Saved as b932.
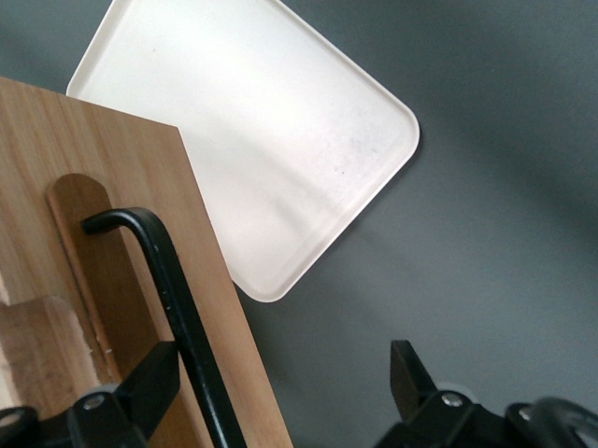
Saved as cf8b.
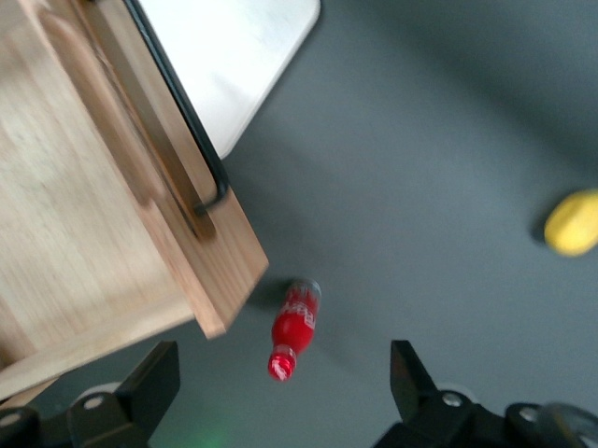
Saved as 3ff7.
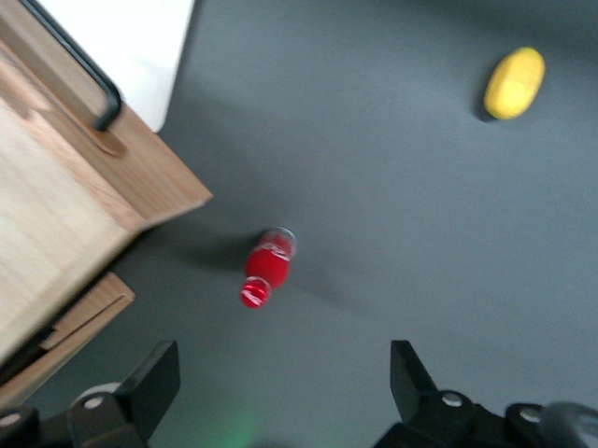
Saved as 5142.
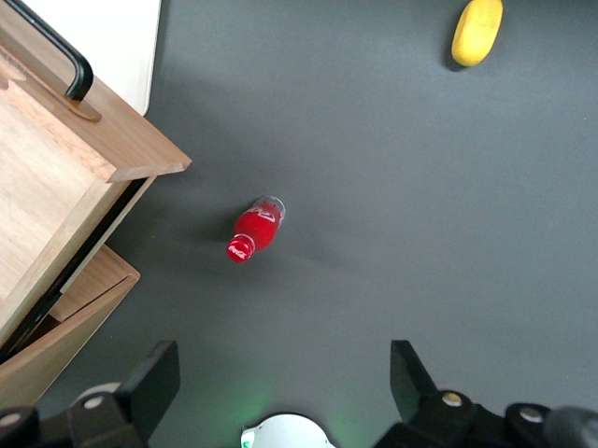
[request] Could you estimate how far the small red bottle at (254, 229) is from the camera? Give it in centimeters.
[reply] Estimated at 43.9 centimeters.
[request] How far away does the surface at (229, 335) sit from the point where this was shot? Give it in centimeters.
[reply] The camera is 64.8 centimeters from the surface at (229, 335).
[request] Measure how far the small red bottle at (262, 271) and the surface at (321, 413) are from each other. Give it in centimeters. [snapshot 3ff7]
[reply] Estimated: 36.3 centimeters.
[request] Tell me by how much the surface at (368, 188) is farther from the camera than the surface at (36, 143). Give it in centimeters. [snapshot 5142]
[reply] Approximately 20.3 centimeters.
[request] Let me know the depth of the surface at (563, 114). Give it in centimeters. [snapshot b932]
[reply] Close to 32.3 centimeters.
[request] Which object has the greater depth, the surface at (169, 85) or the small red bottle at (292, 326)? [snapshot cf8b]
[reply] The more distant is the small red bottle at (292, 326).
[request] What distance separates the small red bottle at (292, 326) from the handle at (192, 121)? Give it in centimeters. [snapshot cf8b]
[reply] 27.4 centimeters
